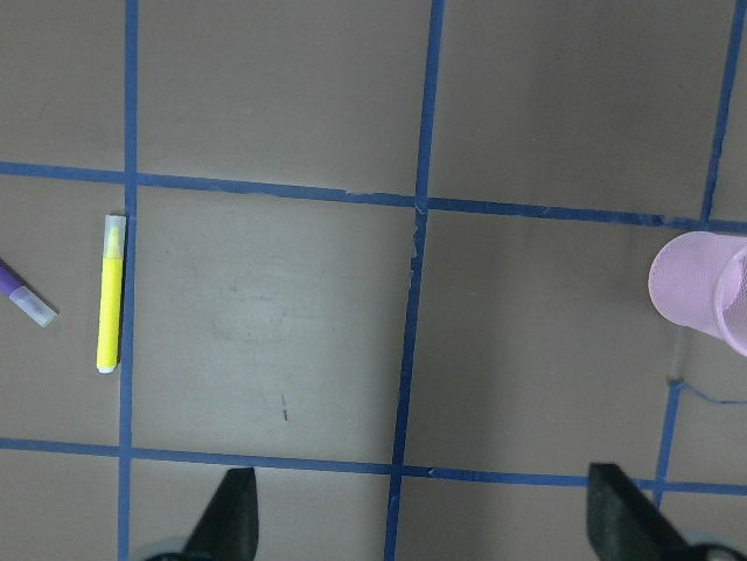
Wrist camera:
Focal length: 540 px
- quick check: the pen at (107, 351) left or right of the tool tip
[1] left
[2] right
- 1
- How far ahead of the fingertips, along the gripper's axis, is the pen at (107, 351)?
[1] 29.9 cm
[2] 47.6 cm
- 1
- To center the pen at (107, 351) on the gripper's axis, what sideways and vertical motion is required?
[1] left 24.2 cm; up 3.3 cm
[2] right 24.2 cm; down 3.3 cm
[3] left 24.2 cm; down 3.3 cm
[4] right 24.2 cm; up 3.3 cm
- 3
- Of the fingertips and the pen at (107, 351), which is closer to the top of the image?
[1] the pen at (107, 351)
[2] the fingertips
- 1
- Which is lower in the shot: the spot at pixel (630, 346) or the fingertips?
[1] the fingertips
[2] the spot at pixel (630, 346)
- 1
